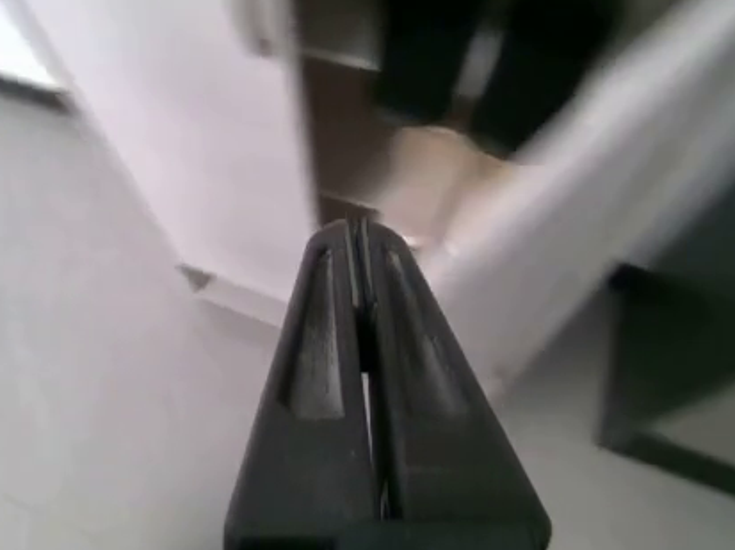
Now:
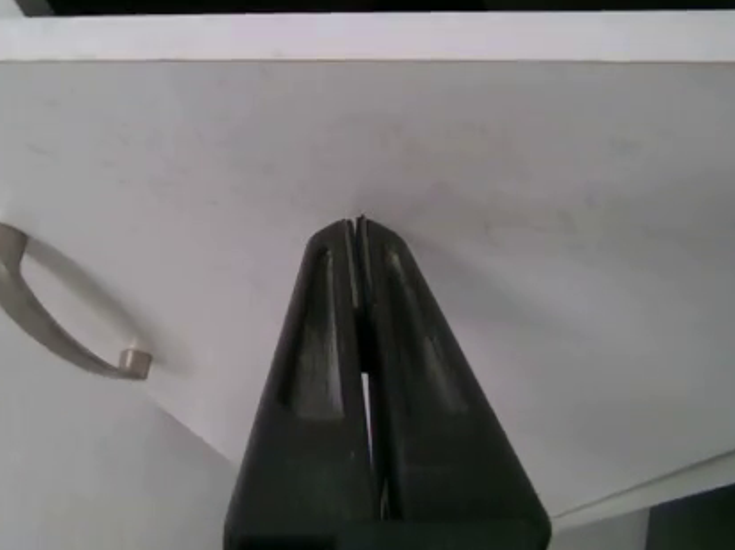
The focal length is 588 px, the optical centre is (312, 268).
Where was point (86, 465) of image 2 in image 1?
[138, 346]
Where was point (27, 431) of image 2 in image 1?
[86, 319]
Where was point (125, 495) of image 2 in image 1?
[173, 370]
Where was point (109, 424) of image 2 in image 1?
[157, 313]
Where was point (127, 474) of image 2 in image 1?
[174, 353]
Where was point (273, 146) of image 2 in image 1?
out of view
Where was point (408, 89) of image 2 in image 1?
out of view
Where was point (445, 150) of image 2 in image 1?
out of view
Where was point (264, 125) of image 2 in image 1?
out of view
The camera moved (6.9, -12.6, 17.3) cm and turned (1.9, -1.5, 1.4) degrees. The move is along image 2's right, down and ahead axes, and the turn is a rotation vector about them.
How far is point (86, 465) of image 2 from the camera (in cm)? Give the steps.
Same point in image 1: (138, 346)
Lens distortion: small
Corrected for the turn = (138, 346) rotated by (-1.9, 1.5, -1.4) degrees = (156, 369)
Parallax in y = 369 - 465 = -96 px
Pixels from centre = 369 - 268 = 101 px
Depth = (focal length * move down - pixels from centre * move ahead) / parallax = (588 * (-12.6) - 101 * 17.3) / (-96) = (-7408.8 - 1747.3) / (-96) = -9156.1 / (-96) = 95.4 cm
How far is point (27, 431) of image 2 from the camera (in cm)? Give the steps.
Same point in image 1: (86, 319)
Lens distortion: small
Corrected for the turn = (86, 319) rotated by (-1.9, 1.5, -1.4) degrees = (104, 343)
Parallax in y = 343 - 431 = -88 px
Pixels from centre = 343 - 268 = 75 px
Depth = (focal length * move down - pixels from centre * move ahead) / parallax = (588 * (-12.6) - 75 * 17.3) / (-88) = (-7408.8 - 1297.5) / (-88) = -8706.3 / (-88) = 98.9 cm
